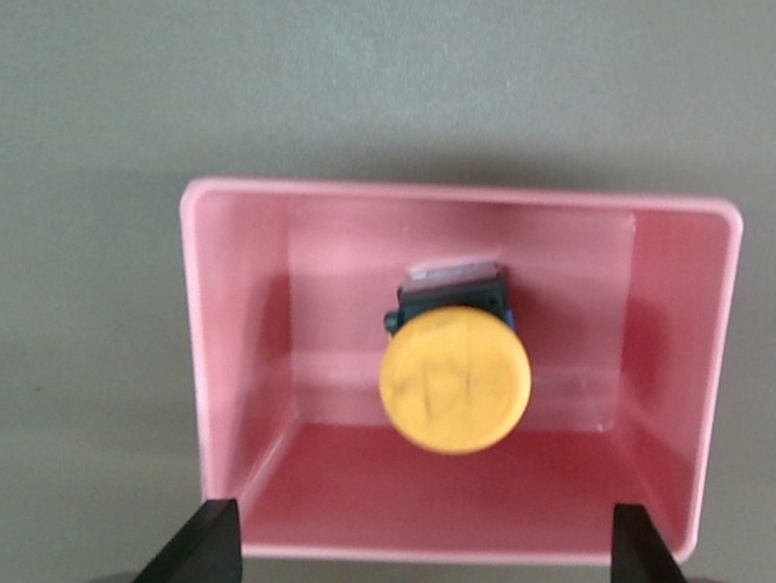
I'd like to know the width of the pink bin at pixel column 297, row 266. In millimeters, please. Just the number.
142
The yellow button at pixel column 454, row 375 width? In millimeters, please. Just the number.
37
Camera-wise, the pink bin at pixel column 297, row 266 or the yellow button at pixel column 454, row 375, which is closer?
yellow button
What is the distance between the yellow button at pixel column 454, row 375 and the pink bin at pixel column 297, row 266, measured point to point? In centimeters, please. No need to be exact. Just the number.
10
